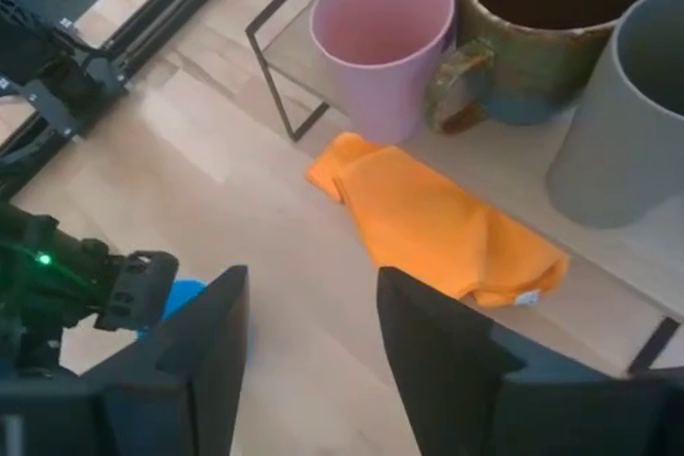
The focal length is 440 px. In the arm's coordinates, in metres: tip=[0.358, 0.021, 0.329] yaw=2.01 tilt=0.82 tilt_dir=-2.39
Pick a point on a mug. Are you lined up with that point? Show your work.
Mug: at (634, 154)
Going straight down, the gripper lands at: (407, 375)
Gap right in the picture ≈ 0.123 m
Gap up in the picture ≈ 0.079 m
Picture right, in the arm's axes = (cos(yaw), sin(yaw)) = (cos(2.01), sin(2.01)) = (-0.425, 0.905)
Picture up, in the arm's axes = (-sin(yaw), cos(yaw)) = (-0.905, -0.425)
Move = gap right × picture right + gap up × picture up = 0.123 × (-0.425, 0.905) + 0.079 × (-0.905, -0.425) = (-0.124, 0.078) m
New position = tip + move = (0.358, 0.021) + (-0.124, 0.078) = (0.234, 0.099) m
Distance to move = √((-0.124)² + 0.078²) = 0.146 m
Lined up (within 0.02 m)? 0.146 ≥ 0.02, so no
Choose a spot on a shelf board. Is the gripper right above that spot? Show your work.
Shelf board: at (651, 254)
Going straight down, the gripper lands at: (407, 375)
Gap right in the picture ≈ 0.158 m
Gap up in the picture ≈ 0.057 m
Picture right, in the arm's axes = (cos(yaw), sin(yaw)) = (cos(2.01), sin(2.01)) = (-0.425, 0.905)
Picture up, in the arm's axes = (-sin(yaw), cos(yaw)) = (-0.905, -0.425)
Move = gap right × picture right + gap up × picture up = 0.158 × (-0.425, 0.905) + 0.057 × (-0.905, -0.425) = (-0.119, 0.119) m
New position = tip + move = (0.358, 0.021) + (-0.119, 0.119) = (0.239, 0.140) m
Distance to move = √((-0.119)² + 0.119²) = 0.168 m
Lined up (within 0.02 m)? 0.168 ≥ 0.02, so no
